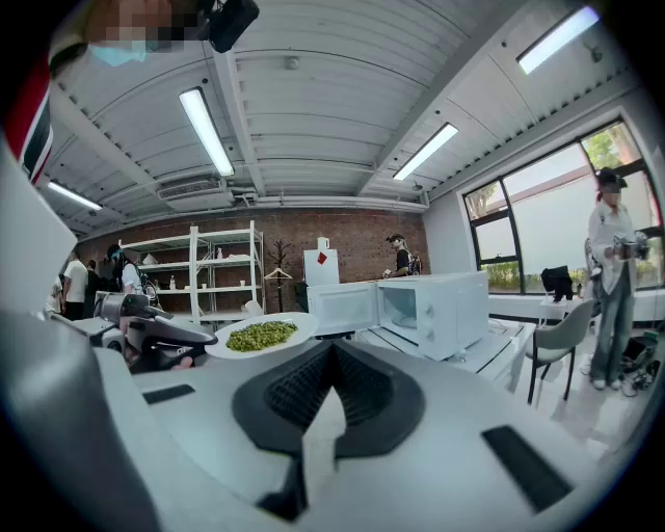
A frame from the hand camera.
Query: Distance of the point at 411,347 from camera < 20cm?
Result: no
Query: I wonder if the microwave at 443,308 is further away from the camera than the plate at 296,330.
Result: yes
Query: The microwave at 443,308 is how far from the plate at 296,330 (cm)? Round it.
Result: 38cm
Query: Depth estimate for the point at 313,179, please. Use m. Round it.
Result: 2.64m
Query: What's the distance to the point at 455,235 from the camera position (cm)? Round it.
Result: 266cm
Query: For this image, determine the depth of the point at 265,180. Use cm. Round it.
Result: 247cm
